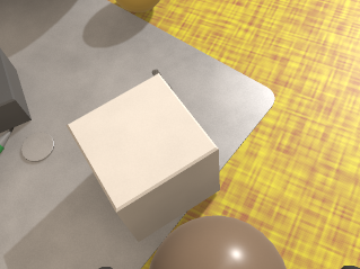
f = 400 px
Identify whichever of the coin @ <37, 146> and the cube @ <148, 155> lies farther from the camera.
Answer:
coin
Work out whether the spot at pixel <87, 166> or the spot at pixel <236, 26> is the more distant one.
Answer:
spot at pixel <236, 26>
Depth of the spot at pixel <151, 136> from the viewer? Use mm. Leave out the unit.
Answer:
202
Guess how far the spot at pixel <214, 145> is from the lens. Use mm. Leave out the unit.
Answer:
196
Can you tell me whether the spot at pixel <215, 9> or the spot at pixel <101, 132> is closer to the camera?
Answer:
spot at pixel <101, 132>
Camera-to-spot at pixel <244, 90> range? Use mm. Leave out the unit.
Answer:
279
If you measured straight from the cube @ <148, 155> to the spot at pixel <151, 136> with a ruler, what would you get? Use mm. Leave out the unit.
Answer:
11
